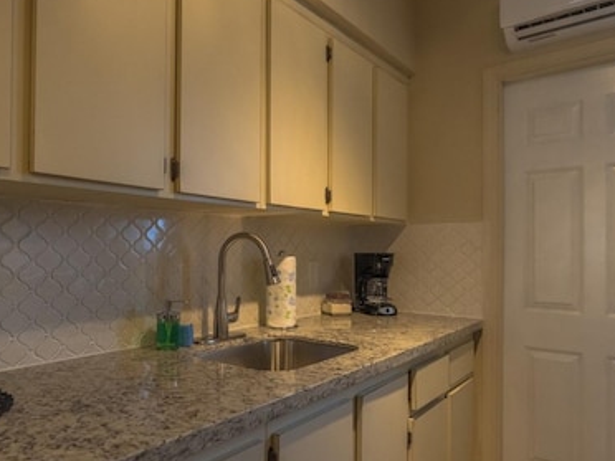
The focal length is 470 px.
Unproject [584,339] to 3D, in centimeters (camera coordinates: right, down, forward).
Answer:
(120, 49, 224)

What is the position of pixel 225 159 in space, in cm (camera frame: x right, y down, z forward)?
(-25, -21, 138)

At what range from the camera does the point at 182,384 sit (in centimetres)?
107

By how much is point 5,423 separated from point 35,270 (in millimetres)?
525

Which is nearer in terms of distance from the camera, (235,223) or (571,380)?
(235,223)

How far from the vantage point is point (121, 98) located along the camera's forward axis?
42.3 inches

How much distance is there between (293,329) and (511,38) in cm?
167

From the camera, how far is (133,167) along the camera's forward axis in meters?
1.10

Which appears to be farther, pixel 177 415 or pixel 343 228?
pixel 343 228

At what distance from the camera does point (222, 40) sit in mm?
1375

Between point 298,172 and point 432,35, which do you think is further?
point 432,35

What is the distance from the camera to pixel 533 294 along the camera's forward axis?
7.74ft

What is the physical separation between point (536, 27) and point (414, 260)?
3.94 ft

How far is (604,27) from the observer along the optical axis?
7.18 feet

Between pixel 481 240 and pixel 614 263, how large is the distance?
523 mm

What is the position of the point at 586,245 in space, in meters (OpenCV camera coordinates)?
(1.20, 0.07, 2.25)

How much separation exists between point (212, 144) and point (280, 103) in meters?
0.39

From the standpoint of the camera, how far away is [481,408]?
93.9 inches

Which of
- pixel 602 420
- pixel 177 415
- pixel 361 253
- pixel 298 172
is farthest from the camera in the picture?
pixel 361 253

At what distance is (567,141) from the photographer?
231 centimetres

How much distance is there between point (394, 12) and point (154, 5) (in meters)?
1.56

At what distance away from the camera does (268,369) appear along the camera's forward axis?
174 cm

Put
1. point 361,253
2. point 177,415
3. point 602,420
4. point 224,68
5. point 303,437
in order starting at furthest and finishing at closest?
point 361,253 → point 602,420 → point 224,68 → point 303,437 → point 177,415
